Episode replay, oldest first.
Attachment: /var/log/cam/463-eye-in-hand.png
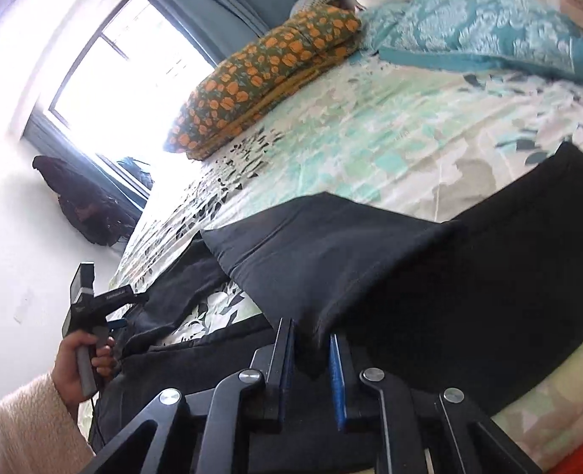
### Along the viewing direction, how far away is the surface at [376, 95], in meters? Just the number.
0.481

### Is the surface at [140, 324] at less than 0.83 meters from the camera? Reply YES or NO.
YES.

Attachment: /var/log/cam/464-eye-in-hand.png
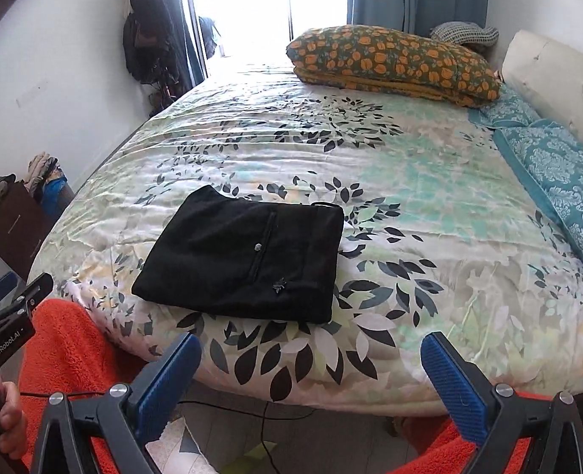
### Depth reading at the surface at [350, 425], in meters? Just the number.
0.570

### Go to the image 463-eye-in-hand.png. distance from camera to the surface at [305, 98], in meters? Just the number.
0.775

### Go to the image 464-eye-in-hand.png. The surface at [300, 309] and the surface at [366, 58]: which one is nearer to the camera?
surface at [300, 309]

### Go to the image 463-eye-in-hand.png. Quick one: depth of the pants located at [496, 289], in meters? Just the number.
0.131

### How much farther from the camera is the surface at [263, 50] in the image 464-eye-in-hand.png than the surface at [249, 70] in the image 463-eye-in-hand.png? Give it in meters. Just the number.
1.670

